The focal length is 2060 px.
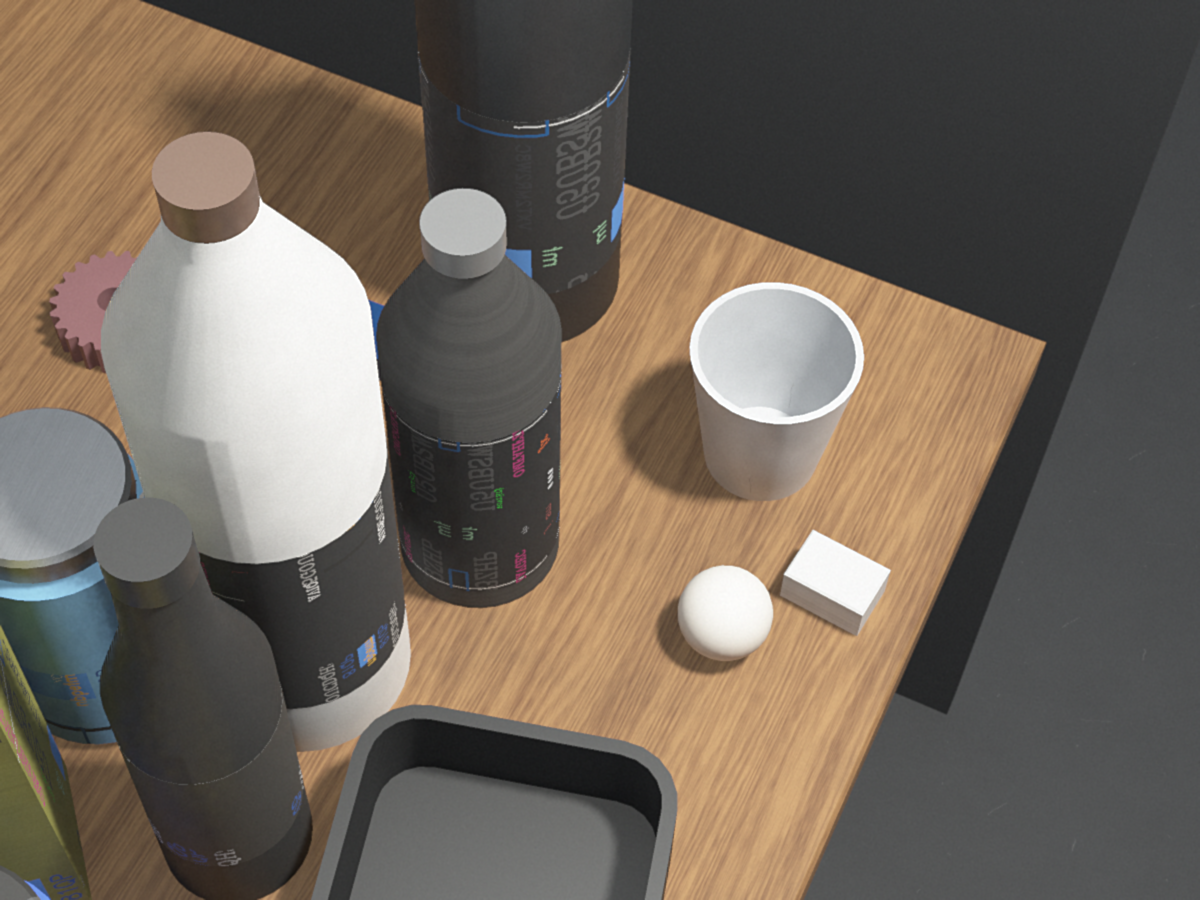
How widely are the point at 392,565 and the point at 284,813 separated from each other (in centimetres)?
10.1

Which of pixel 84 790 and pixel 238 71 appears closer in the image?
pixel 84 790

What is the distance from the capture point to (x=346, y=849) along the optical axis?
781mm

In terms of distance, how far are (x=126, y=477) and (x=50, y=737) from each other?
5.07 inches

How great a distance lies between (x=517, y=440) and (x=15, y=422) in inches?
7.29

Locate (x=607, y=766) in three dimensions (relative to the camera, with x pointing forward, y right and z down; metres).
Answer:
(0.805, 0.003, 0.124)

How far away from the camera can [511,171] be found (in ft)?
2.80

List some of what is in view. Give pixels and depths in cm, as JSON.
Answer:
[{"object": "block", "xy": [834, 582], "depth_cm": 87.0}, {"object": "bottle", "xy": [198, 713], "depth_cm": 68.2}]

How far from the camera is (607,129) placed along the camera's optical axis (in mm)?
857

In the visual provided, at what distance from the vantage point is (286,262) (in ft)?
2.09

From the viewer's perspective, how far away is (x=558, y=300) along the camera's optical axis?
0.93 m

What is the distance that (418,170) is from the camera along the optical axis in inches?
39.99

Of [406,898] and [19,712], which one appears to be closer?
[19,712]

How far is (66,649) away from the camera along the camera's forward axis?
0.77 meters

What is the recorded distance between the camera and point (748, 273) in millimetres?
985

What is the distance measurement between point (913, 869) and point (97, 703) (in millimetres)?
952

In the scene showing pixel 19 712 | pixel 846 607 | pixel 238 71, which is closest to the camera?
pixel 19 712

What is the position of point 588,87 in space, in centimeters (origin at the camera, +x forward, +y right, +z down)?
(82.4, -0.5, -14.5)
